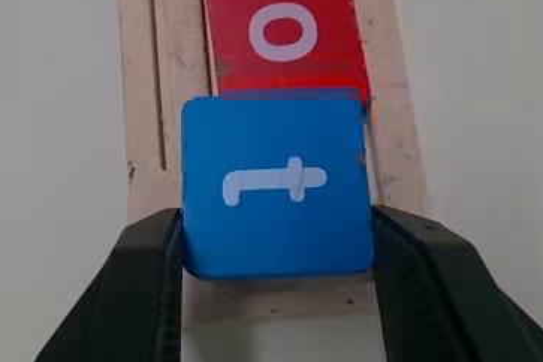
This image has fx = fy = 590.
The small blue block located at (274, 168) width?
Probably around 3.0 centimeters.

